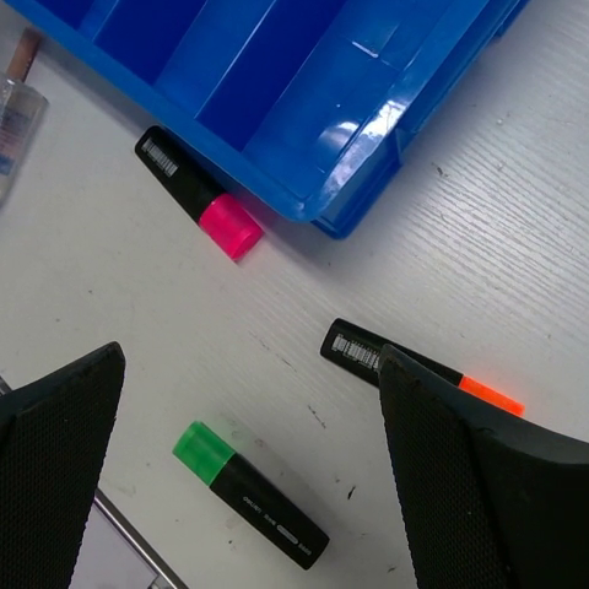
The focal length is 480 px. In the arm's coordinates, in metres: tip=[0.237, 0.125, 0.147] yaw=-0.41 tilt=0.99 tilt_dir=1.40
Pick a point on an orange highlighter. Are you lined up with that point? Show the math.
Orange highlighter: pixel (350, 346)
Going straight down, the gripper lands at: (333, 344)
Error right in the image ~ 0.009 m
Error up in the image ~ 0.000 m
Image right, in the arm's axes = (cos(yaw), sin(yaw)) = (cos(-0.41), sin(-0.41)) = (0.917, -0.399)
Image up, in the arm's axes = (-sin(yaw), cos(yaw)) = (0.399, 0.917)
Move = error right * image right + error up * image up = 0.009 * (0.917, -0.399) + 0.000 * (0.399, 0.917) = (0.008, -0.004) m
New position = tip + move = (0.237, 0.125) + (0.008, -0.004) = (0.245, 0.121) m
Distance to move = sqrt(0.008**2 + (-0.004)**2) = 0.009 m
Lined up (within 0.02 m)? 0.009 < 0.02, so yes
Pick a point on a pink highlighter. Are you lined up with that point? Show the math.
Pink highlighter: pixel (214, 209)
Going straight down, the gripper lands at: (333, 344)
Error right in the image ~ -0.071 m
Error up in the image ~ 0.080 m
Image right, in the arm's axes = (cos(yaw), sin(yaw)) = (cos(-0.41), sin(-0.41)) = (0.917, -0.399)
Image up, in the arm's axes = (-sin(yaw), cos(yaw)) = (0.399, 0.917)
Move = error right * image right + error up * image up = -0.071 * (0.917, -0.399) + 0.080 * (0.399, 0.917) = (-0.033, 0.102) m
New position = tip + move = (0.237, 0.125) + (-0.033, 0.102) = (0.204, 0.227) m
Distance to move = sqrt((-0.033)**2 + 0.102**2) = 0.107 m
Lined up (within 0.02 m)? 0.107 >= 0.02, so no
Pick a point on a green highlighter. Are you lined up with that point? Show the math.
Green highlighter: pixel (211, 459)
Going straight down, the gripper lands at: (333, 344)
Error right in the image ~ -0.073 m
Error up in the image ~ -0.069 m
Image right, in the arm's axes = (cos(yaw), sin(yaw)) = (cos(-0.41), sin(-0.41)) = (0.917, -0.399)
Image up, in the arm's axes = (-sin(yaw), cos(yaw)) = (0.399, 0.917)
Move = error right * image right + error up * image up = -0.073 * (0.917, -0.399) + (-0.069) * (0.399, 0.917) = (-0.094, -0.034) m
New position = tip + move = (0.237, 0.125) + (-0.094, -0.034) = (0.143, 0.091) m
Distance to move = sqrt((-0.094)**2 + (-0.034)**2) = 0.100 m
Lined up (within 0.02 m)? 0.100 >= 0.02, so no
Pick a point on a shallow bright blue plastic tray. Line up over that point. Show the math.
Shallow bright blue plastic tray: pixel (303, 97)
Going straight down, the gripper lands at: (333, 344)
Error right in the image ~ -0.019 m
Error up in the image ~ 0.146 m
Image right, in the arm's axes = (cos(yaw), sin(yaw)) = (cos(-0.41), sin(-0.41)) = (0.917, -0.399)
Image up, in the arm's axes = (-sin(yaw), cos(yaw)) = (0.399, 0.917)
Move = error right * image right + error up * image up = -0.019 * (0.917, -0.399) + 0.146 * (0.399, 0.917) = (0.041, 0.141) m
New position = tip + move = (0.237, 0.125) + (0.041, 0.141) = (0.278, 0.266) m
Distance to move = sqrt(0.041**2 + 0.141**2) = 0.147 m
Lined up before the move (within 0.02 m)? 0.147 >= 0.02, so no
